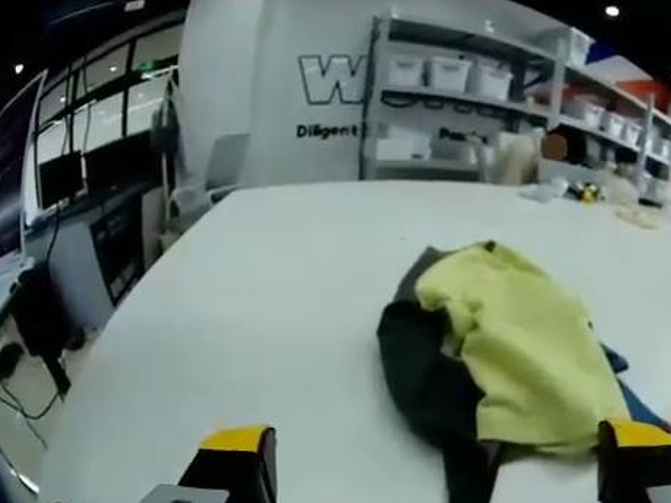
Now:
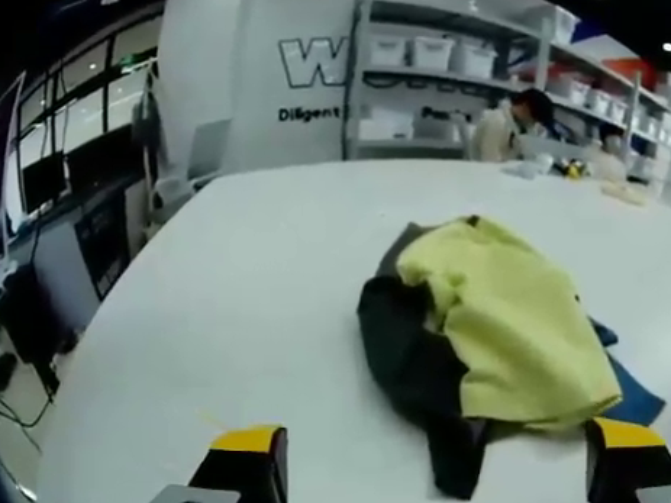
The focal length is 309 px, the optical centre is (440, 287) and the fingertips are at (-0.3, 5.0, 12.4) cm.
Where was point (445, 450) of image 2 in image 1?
[460, 469]
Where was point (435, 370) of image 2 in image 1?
[453, 394]
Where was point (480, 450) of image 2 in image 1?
[494, 471]
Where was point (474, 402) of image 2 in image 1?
[490, 425]
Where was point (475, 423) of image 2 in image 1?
[490, 445]
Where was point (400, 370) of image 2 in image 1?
[419, 393]
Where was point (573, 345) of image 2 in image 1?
[585, 371]
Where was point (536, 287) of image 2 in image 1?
[551, 314]
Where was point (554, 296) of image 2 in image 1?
[567, 323]
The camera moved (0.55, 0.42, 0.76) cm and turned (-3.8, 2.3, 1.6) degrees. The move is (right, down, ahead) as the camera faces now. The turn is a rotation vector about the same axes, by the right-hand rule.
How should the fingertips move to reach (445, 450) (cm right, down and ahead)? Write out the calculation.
In image 1: (460, 469)
Lens distortion: too large to triangulate
Estimated depth ≈ 17.3 cm
Right of the camera ≈ 0.3 cm
Down from the camera ≈ 10.1 cm
Offset = (right, down, depth) − fingertips = (0.3, 10.1, 17.3) − (-0.3, 5.0, 12.4) = (0.6, 5.1, 4.9) cm
Would the fingertips close on that exact spot? no
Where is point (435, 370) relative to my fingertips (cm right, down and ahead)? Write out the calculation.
In image 1: (453, 394)
Lens distortion: small
With the camera's turn undone = (453, 394) rotated by (3.8, -2.3, -1.6) degrees = (443, 371)
Shift in x = 443 − 435 = 8 px, too small to triangulate
Estimated depth ≈ 21.3 cm
Right of the camera ≈ -0.3 cm
Down from the camera ≈ 5.9 cm
Offset = (right, down, depth) − fingertips = (-0.3, 5.9, 21.3) − (-0.3, 5.0, 12.4) = (0.0, 0.9, 8.9) cm
Would the fingertips close on that exact spot? no
